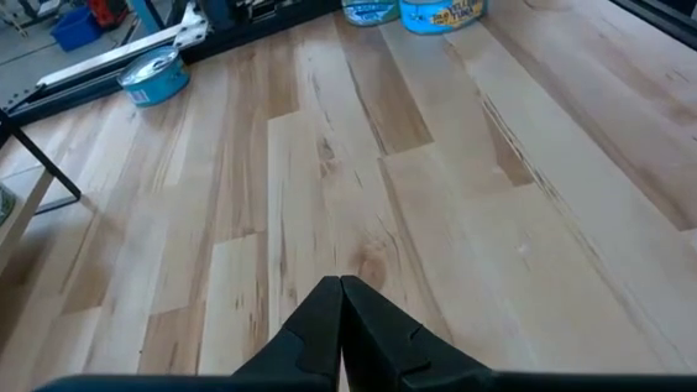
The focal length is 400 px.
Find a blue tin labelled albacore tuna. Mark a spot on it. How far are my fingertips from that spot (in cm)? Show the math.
Where the fingertips would meet: at (343, 296), depth ≈ 11.0 cm
Blue tin labelled albacore tuna: at (153, 78), depth ≈ 47.8 cm
Forward = object depth − fingertip depth = 47.8 − 11.0 = 36.8 cm
Right of the fingertips ≈ -19.3 cm
Down from the fingertips ≈ -19.6 cm
Straight-line distance = √(forward² + right² + down²) = √(36.8² + (-19.3)² + (-19.6)²) = 45.9 cm
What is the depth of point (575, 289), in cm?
19.5
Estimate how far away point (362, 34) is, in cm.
44.7
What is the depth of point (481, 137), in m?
0.283
